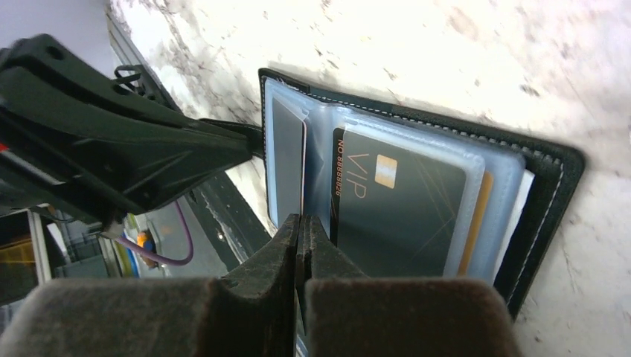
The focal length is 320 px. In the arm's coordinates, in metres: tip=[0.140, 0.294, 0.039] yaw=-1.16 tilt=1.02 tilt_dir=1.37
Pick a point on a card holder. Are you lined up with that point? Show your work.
Card holder: pixel (555, 161)
Spot straight below the gripper: (346, 205)
Error right in the picture ≈ 0.085 m
Error up in the picture ≈ 0.045 m
Picture right, in the arm's axes = (cos(yaw), sin(yaw)) = (cos(-1.16), sin(-1.16)) = (0.399, -0.917)
Picture up, in the arm's axes = (-sin(yaw), cos(yaw)) = (0.917, 0.399)
Move = error right × picture right + error up × picture up = 0.085 × (0.399, -0.917) + 0.045 × (0.917, 0.399) = (0.075, -0.060) m
New position = tip + move = (0.140, 0.294) + (0.075, -0.060) = (0.215, 0.234) m
Length of the move = √(0.075² + (-0.060)²) = 0.096 m
Lined up (within 0.02 m)? 0.096 ≥ 0.02, so no
